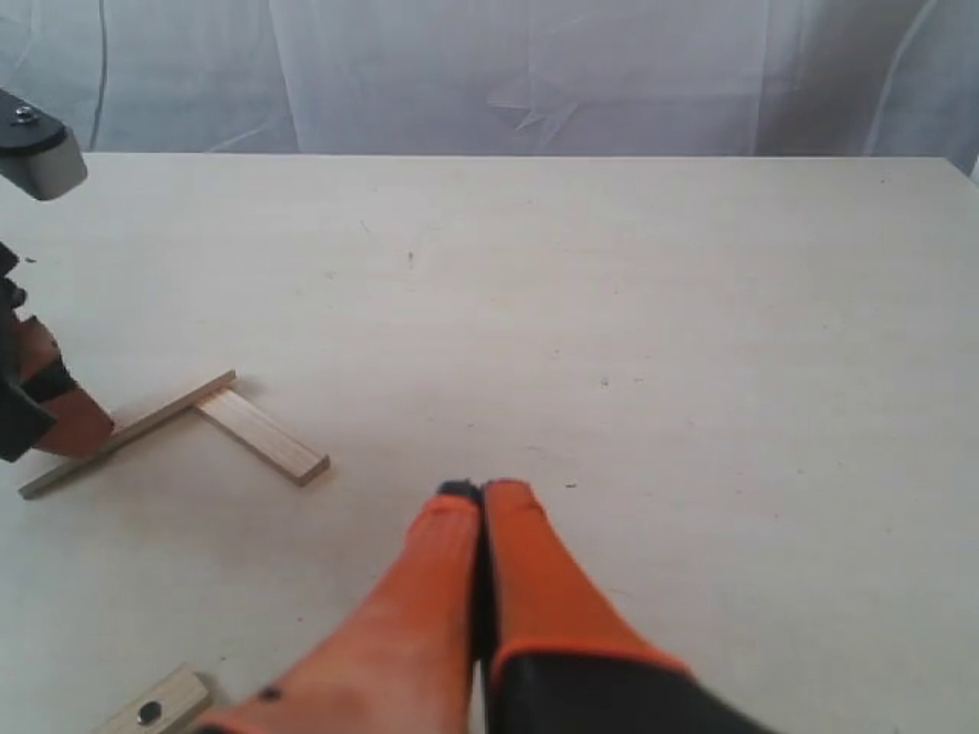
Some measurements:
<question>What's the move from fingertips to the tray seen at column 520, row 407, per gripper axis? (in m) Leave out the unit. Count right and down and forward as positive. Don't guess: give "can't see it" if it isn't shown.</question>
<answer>can't see it</answer>
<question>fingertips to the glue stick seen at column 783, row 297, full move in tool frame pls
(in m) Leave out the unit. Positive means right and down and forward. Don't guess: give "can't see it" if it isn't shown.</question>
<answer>can't see it</answer>
<question>How far are the pincers' tips from the holed stick? (in m) Leave out the unit. Don't guess: give "can't see it" if it isn't shown.</question>
<answer>0.218</answer>
